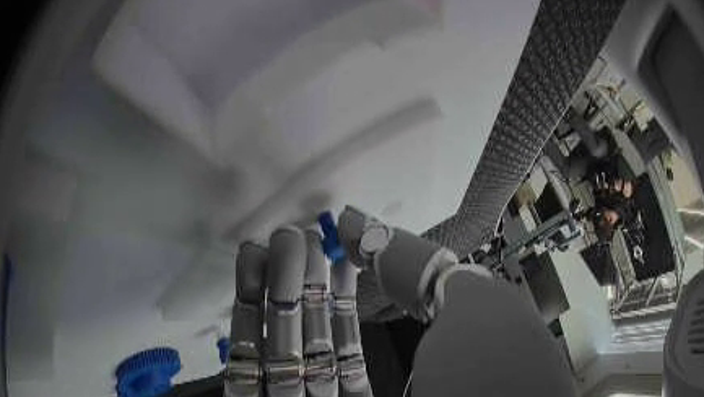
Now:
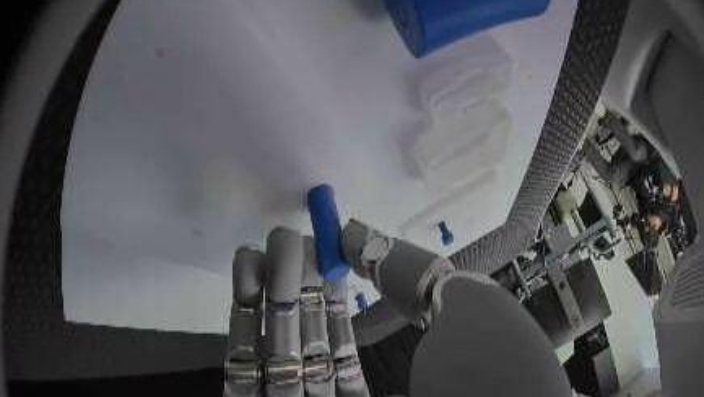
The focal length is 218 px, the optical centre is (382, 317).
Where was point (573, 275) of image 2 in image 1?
[529, 268]
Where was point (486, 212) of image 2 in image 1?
[427, 195]
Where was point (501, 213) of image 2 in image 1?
[453, 204]
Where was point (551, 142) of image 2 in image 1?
[541, 81]
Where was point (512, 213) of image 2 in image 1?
[469, 200]
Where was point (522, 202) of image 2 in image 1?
[484, 184]
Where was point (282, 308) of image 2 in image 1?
moved
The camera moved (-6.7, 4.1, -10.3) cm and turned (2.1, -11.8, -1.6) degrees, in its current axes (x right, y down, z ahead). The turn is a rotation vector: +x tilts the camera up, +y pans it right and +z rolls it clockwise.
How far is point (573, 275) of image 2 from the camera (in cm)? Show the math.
Match in image 1: (529, 268)
Lens distortion: too large to triangulate
Depth by eye ≈ 101.2 cm
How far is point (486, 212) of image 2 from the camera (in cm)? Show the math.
Match in image 1: (427, 195)
Lens distortion: too large to triangulate
Depth by eye ≈ 25.6 cm
